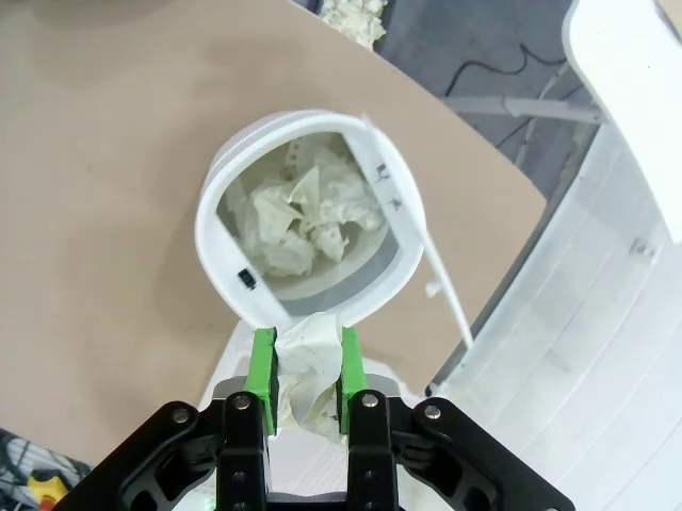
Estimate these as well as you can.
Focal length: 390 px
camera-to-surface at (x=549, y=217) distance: 154.3 centimeters.
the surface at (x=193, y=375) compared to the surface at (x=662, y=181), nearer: The surface at (x=193, y=375).
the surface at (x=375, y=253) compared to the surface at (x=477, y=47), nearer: The surface at (x=375, y=253).
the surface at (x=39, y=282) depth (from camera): 30.2 centimeters.
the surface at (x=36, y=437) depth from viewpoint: 36.2 centimeters.
